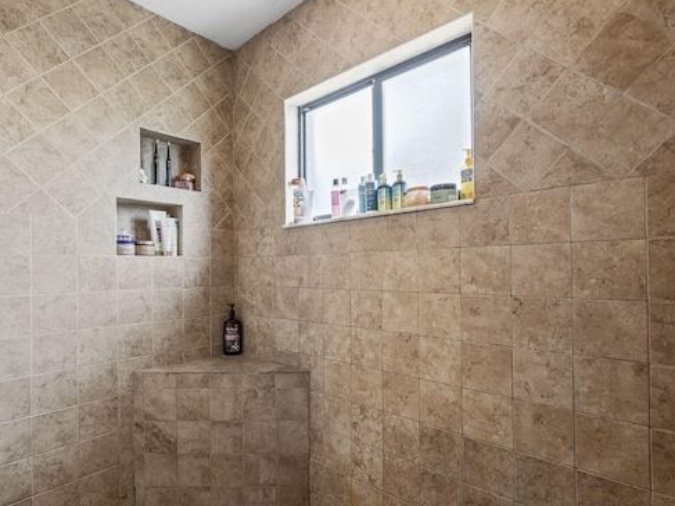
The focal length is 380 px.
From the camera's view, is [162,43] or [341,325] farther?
[162,43]

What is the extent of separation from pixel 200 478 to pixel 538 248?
6.06 ft

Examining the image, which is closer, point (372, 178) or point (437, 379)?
point (437, 379)

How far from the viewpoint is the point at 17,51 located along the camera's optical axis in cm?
158

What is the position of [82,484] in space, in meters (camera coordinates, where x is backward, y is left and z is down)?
(-1.64, 1.18, 1.07)

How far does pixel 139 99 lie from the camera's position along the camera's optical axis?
6.41ft

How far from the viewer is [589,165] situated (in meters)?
1.17

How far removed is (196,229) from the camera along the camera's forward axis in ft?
7.10

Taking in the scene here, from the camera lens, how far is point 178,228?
2131mm

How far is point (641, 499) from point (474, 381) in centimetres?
51

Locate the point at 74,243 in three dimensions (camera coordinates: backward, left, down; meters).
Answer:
(-1.69, 1.23, -0.04)

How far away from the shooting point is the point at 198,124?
87.0 inches

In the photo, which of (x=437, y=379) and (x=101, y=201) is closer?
(x=437, y=379)

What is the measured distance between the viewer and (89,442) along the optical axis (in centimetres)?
167

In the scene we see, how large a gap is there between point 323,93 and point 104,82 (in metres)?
1.09

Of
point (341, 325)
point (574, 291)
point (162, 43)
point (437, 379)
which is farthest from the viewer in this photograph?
point (162, 43)

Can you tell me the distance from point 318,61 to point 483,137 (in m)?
1.00

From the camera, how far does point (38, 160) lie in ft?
5.27

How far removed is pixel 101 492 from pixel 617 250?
7.59 feet

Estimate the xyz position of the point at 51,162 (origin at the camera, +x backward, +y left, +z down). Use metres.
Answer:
(-1.64, 1.28, -0.40)

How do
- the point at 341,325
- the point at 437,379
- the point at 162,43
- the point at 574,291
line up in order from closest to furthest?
the point at 574,291 → the point at 437,379 → the point at 341,325 → the point at 162,43

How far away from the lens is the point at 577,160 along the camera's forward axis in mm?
1192

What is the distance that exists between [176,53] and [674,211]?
7.65 ft
